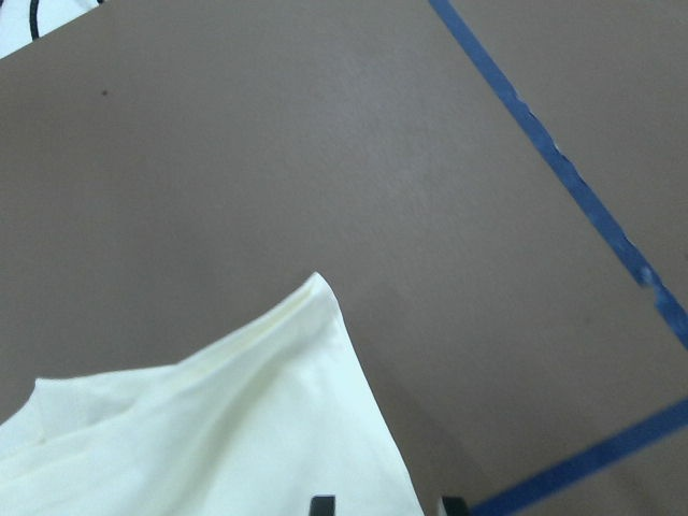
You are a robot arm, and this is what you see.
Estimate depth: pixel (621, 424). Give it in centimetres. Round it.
approx. 21 centimetres
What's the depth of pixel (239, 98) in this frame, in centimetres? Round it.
approx. 31 centimetres
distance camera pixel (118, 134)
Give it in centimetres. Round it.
approx. 32 centimetres
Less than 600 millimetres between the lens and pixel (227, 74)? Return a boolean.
true
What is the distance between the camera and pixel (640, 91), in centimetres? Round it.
approx. 26 centimetres
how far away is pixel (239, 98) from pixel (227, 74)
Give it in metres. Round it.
approx. 0.02 metres
